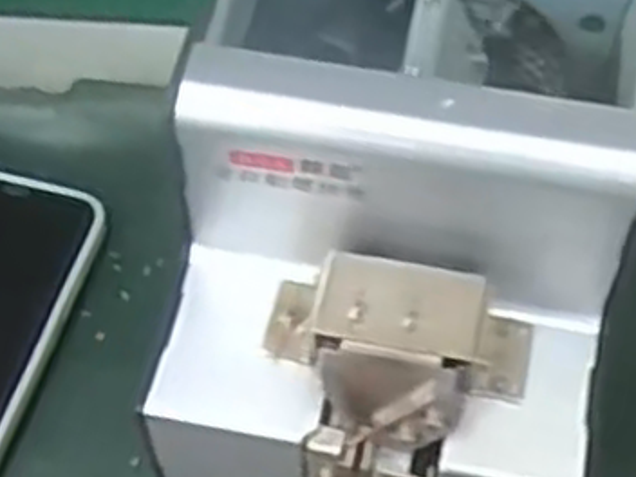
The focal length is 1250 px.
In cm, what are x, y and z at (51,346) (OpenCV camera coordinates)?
(-9.3, 3.8, 43.7)

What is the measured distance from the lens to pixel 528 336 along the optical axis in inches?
13.97

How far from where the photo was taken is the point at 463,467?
0.337m

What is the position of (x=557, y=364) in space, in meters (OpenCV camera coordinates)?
(0.067, 0.035, 0.349)

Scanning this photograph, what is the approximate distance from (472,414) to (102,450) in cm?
14.0

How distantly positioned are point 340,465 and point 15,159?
20.6 centimetres

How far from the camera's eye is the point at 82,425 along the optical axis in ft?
1.393

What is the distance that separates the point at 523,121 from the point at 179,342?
115mm

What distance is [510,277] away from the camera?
1.181 feet

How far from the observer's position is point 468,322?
0.335 meters

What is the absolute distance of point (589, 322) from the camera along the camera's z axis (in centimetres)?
35.6

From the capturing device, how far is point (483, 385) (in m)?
0.342

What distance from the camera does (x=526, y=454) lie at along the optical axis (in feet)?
1.106

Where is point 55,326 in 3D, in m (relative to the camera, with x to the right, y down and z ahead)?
(-0.093, 0.031, 0.439)

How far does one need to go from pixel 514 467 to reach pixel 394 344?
4.7 centimetres

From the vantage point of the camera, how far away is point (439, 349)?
0.330m
